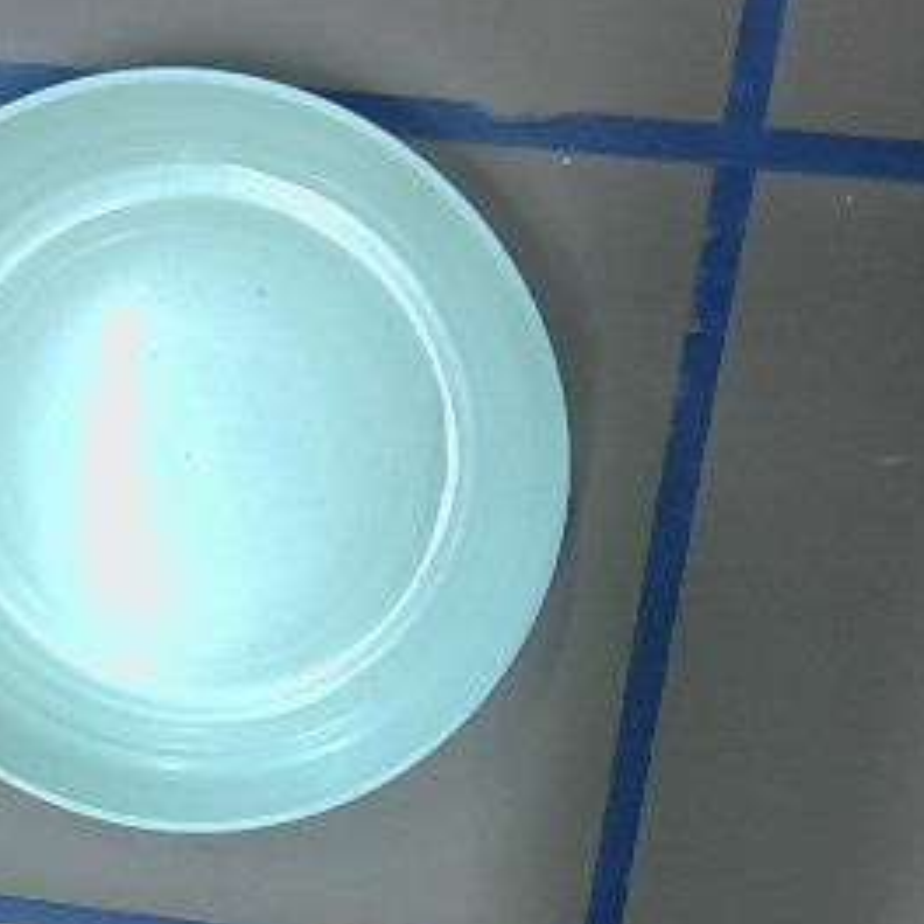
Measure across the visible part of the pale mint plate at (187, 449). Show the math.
Physical span: about 19.6 cm
Edge pixels: (185, 71), (185, 831)
Span in pixels = 831 - 71 = 760 px
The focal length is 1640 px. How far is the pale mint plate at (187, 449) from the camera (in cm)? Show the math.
Distance from the camera = focal length * physical span / span in pixels = 1640 * 19.6 / 760 = 42.3 cm
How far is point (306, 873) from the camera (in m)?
0.47
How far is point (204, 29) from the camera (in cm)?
40.6
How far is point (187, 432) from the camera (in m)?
0.43
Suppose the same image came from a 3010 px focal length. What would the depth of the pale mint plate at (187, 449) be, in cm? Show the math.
Distance from the camera = focal length * physical span / span in pixels = 3010 * 19.6 / 760 = 77.6 cm
